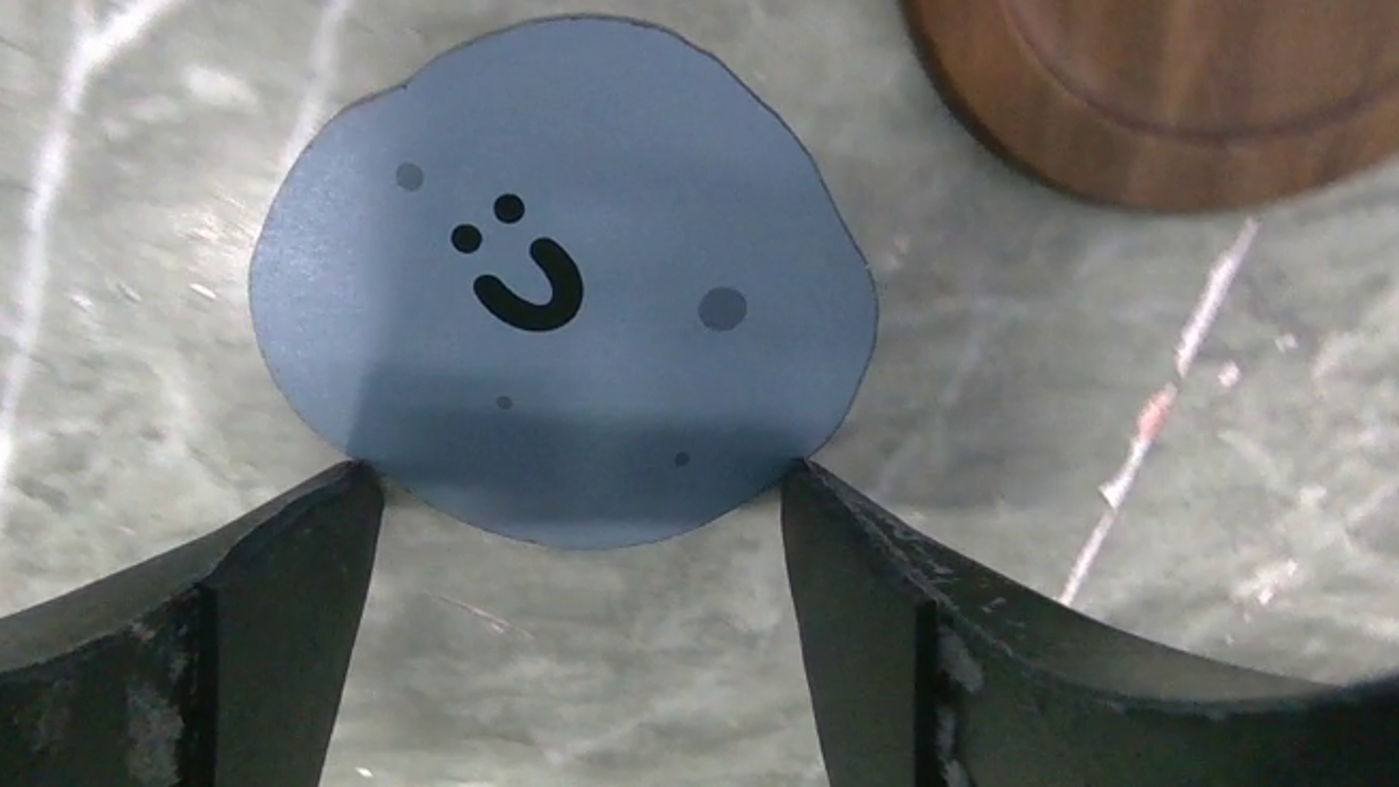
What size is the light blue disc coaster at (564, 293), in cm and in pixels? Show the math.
Physical size ≈ 8.6 cm
Edge pixels: (315, 430), (811, 159)
Apparent size = √((811 - 315)² + (430 - 159)²) = 565 px
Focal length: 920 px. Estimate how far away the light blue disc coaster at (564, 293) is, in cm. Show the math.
Distance from the camera = focal length · physical size / apparent size = 920 · 8.6 / 565 = 14.0 cm
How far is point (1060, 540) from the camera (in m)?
0.158
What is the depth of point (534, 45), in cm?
11.8
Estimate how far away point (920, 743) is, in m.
0.082
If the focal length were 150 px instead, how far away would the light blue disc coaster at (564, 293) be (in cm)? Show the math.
Distance from the camera = focal length · physical size / apparent size = 150 · 8.6 / 565 = 2.3 cm
